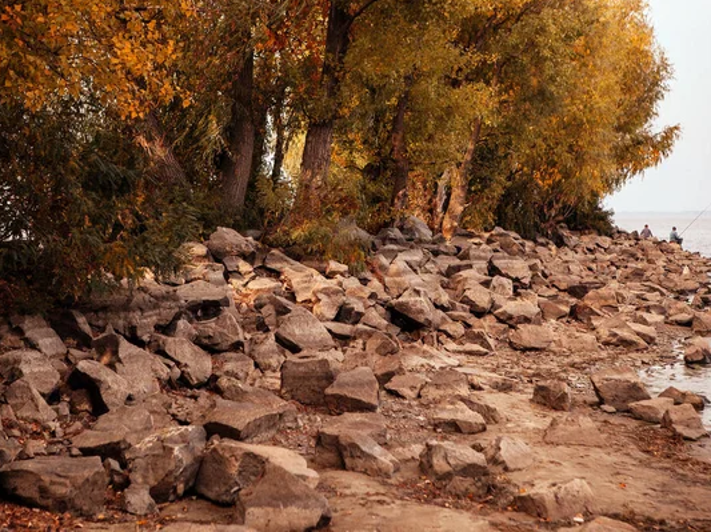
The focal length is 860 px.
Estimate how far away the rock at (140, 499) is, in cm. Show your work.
Edge pixels: (124, 503), (156, 503)
Physical size ≈ 30.0 cm
Size in pixels = 156 − 124 = 32 px
Depth = focal length × physical size / size in pixels = 860 × 30.0 / 32 = 806.2 cm
